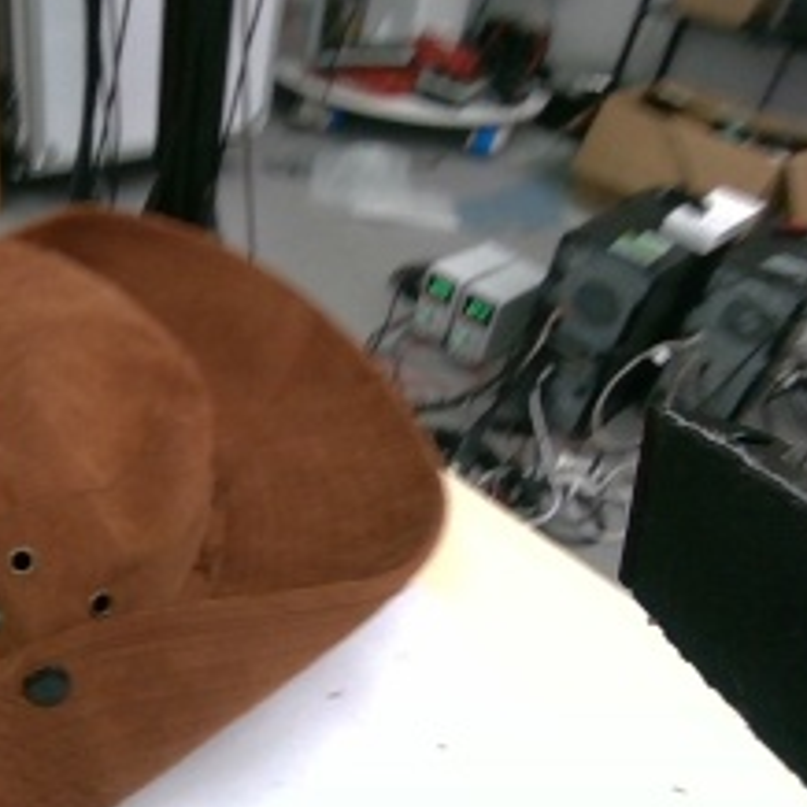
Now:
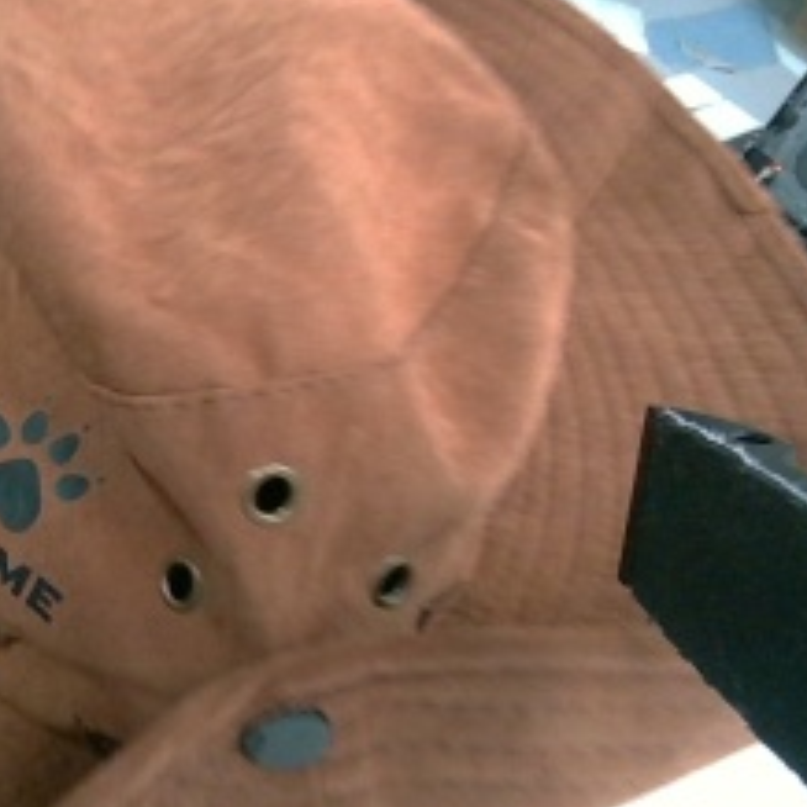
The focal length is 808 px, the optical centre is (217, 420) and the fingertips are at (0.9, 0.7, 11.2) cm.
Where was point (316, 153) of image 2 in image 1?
[41, 399]
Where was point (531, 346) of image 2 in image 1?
[178, 477]
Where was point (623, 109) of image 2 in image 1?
[295, 325]
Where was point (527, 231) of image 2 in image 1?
[181, 417]
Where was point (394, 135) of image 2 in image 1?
[103, 377]
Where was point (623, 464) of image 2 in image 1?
[302, 544]
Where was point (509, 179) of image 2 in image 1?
[173, 390]
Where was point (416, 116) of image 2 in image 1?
[115, 365]
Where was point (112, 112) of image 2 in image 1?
out of view
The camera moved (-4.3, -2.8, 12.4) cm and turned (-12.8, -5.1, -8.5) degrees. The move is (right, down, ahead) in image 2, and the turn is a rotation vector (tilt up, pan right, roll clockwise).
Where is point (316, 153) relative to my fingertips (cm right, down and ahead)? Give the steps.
In image 1: (41, 399)
Lens distortion: small
Corrected for the turn = (41, 399) rotated by (12.8, 5.1, 8.5) degrees = (129, 195)
Shift in x = 129 - 316 = -187 px
Pixels from centre = 129 - 217 = -88 px
Depth = (focal length × move right - pixels from centre × move ahead) / shift = (808 × (-4.3) - (-88) × 12.4) / (-187) = (-3474.4 - (-1091.2)) / (-187) = -2383.2 / (-187) = 12.7 cm
Right of the camera = (x - centre x) × depth / focal length = (316 - 217) × 12.7 / 808 = 1.6 cm
Down from the camera = (y - centre y) × depth / focal length = (153 - 420) × 12.7 / 808 = -4.2 cm
From the fingertips = (right, down, depth) - fingertips = (1.6, -4.2, 12.7) - (0.9, 0.7, 11.2) = (0.7, -4.9, 1.5) cm
If I closed now, would that point be between the fingertips? no
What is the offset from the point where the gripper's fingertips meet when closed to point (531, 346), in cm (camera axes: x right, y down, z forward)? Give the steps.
In image 1: (178, 477)
Lens distortion: small
Corrected for the turn = (178, 477) rotated by (12.8, 5.1, 8.5) degrees = (255, 295)
Shift in x = 255 - 531 = -276 px
Pixels from centre = 255 - 217 = 38 px
Depth = (focal length × move right - pixels from centre × move ahead) / shift = (808 × (-4.3) - 38 × 12.4) / (-276) = (-3474.4 - 471.2) / (-276) = -3945.6 / (-276) = 14.3 cm
Right of the camera = (x - centre x) × depth / focal length = (531 - 217) × 14.3 / 808 = 5.6 cm
Down from the camera = (y - centre y) × depth / focal length = (346 - 420) × 14.3 / 808 = -1.3 cm
From the fingertips = (right, down, depth) - fingertips = (5.6, -1.3, 14.3) - (0.9, 0.7, 11.2) = (4.7, -2.0, 3.1) cm
If I closed now, would that point be between the fingertips? no
